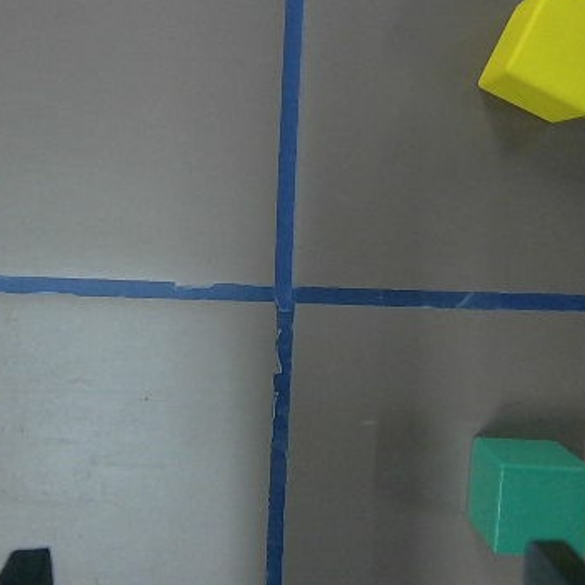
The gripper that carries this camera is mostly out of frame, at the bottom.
Give the vertical distance between the gripper's pointing direction and the yellow block at (555, 50) in the hand-mounted camera view.
A. up: 15 centimeters
B. down: 15 centimeters
A.
Is the fingertip distance to the green block at (530, 494) shorter than 40 centimeters?
A. No
B. Yes
B.
how far left-right is the yellow block at (555, 50) relative to the hand
A. left: 15 centimeters
B. right: 15 centimeters
B.
How much more forward travel do the fingers need to be level with the yellow block at (555, 50)?
A. 24 centimeters
B. 49 centimeters
C. 12 centimeters
A.
